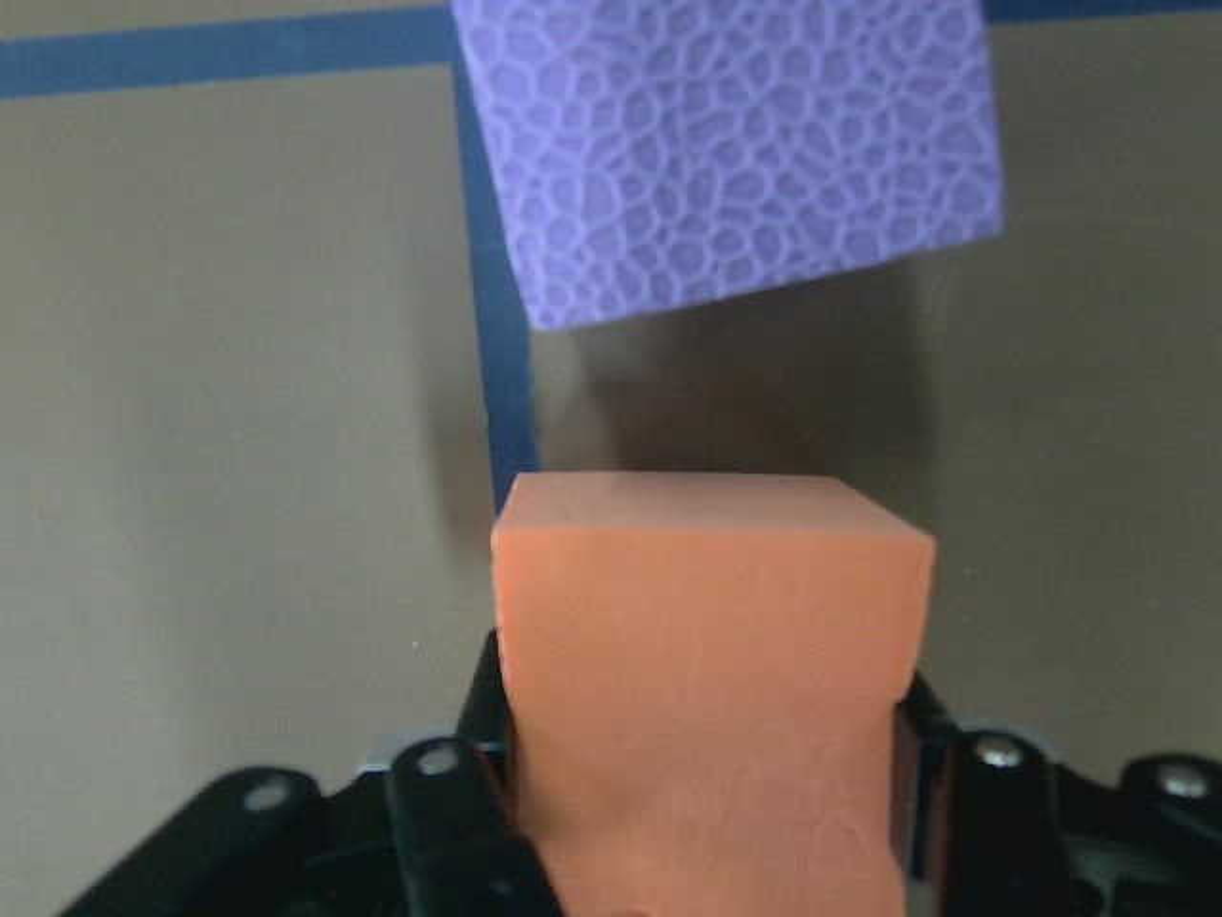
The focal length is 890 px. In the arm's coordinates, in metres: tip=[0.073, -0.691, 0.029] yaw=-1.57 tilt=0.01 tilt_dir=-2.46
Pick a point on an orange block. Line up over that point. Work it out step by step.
Orange block: pixel (707, 593)
Going straight down, the gripper lands at: (691, 672)
Offset right in the picture ≈ 0.000 m
Offset up in the picture ≈ 0.026 m
Picture right, in the arm's axes = (cos(yaw), sin(yaw)) = (cos(-1.57), sin(-1.57)) = (0.001, -1.000)
Picture up, in the arm's axes = (-sin(yaw), cos(yaw)) = (1.000, 0.001)
Move = offset right × picture right + offset up × picture up = 0.000 × (0.001, -1.000) + 0.026 × (1.000, 0.001) = (0.026, 0.000) m
Goal = tip + move = (0.073, -0.691) + (0.026, 0.000) = (0.099, -0.691) m
Distance to move = √(0.026² + 0.000²) = 0.026 m
Lined up before the move (within 0.02 m)? 0.026 ≥ 0.02, so no
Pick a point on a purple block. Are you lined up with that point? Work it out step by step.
Purple block: pixel (726, 153)
Going straight down, the gripper lands at: (691, 672)
Offset right in the picture ≈ 0.002 m
Offset up in the picture ≈ 0.083 m
Picture right, in the arm's axes = (cos(yaw), sin(yaw)) = (cos(-1.57), sin(-1.57)) = (0.001, -1.000)
Picture up, in the arm's axes = (-sin(yaw), cos(yaw)) = (1.000, 0.001)
Move = offset right × picture right + offset up × picture up = 0.002 × (0.001, -1.000) + 0.083 × (1.000, 0.001) = (0.083, -0.002) m
Goal = tip + move = (0.073, -0.691) + (0.083, -0.002) = (0.156, -0.693) m
Distance to move = √(0.083² + (-0.002)²) = 0.083 m
Lined up (within 0.02 m)? 0.083 ≥ 0.02, so no
